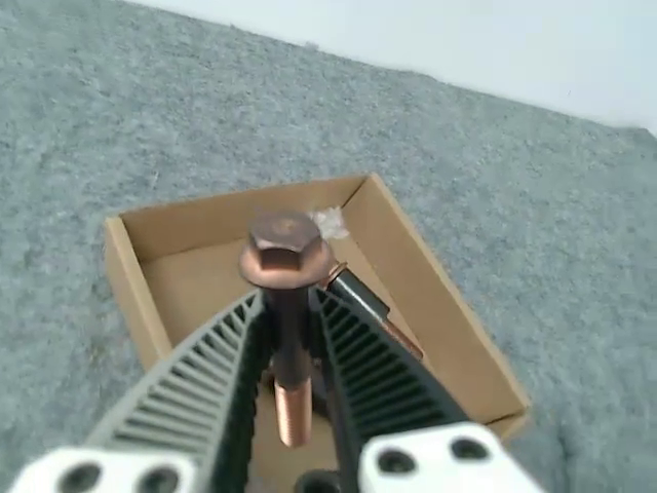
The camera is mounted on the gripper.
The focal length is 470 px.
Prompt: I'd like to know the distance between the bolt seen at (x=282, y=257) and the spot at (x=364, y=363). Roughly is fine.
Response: 0.03 m

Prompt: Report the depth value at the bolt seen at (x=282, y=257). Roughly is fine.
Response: 0.10 m

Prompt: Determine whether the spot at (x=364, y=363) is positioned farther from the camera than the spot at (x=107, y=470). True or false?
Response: True

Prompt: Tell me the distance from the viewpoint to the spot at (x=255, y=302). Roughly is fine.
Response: 0.12 m

